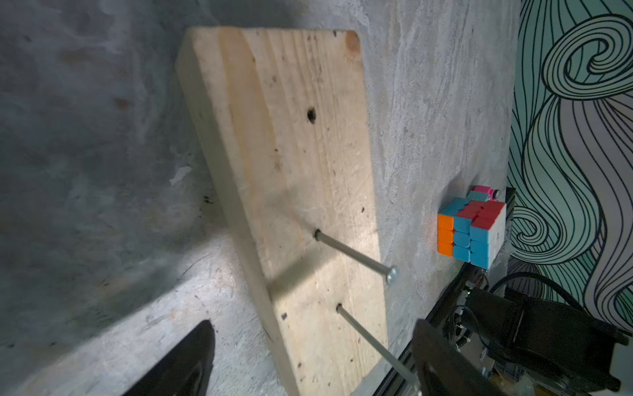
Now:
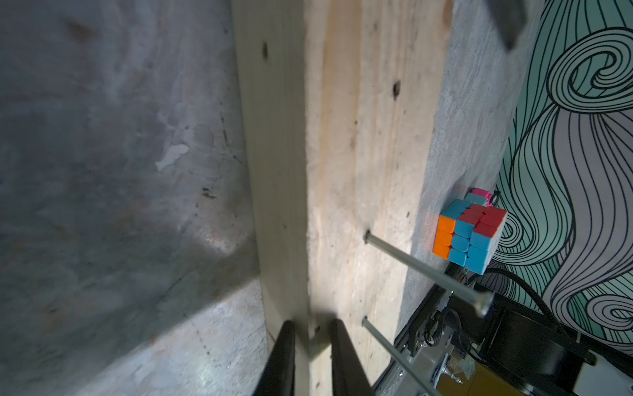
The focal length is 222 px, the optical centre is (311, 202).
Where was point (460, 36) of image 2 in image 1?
[423, 52]
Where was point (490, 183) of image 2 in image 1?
[497, 180]
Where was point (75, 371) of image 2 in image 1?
[119, 333]
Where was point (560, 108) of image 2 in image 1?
[561, 98]
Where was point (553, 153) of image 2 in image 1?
[563, 143]
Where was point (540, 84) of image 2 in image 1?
[535, 78]
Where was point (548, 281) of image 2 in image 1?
[587, 279]
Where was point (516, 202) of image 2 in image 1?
[534, 197]
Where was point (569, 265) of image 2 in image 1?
[606, 259]
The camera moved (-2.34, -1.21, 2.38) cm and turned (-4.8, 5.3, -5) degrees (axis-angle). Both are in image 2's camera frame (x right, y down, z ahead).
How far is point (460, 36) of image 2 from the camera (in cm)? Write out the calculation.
In image 1: (423, 52)
Lens distortion: small, but non-square pixels can throw off triangulation
Depth by eye ≈ 17.5 cm
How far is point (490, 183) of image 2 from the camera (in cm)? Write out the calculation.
In image 1: (497, 180)
Lens distortion: small
With the camera's turn undone = (497, 180) rotated by (4.8, -5.3, 5) degrees = (468, 178)
Shift in x = 468 − 490 = -22 px
Pixels from centre = 468 − 311 = 157 px
Depth = (focal length × move right − pixels from centre × move ahead) ÷ shift = (222 × (-2.34) − 157 × 2.38) ÷ (-22) = (-519.48 − 373.66) ÷ (-22) = -893.14 ÷ (-22) = 40.6 cm
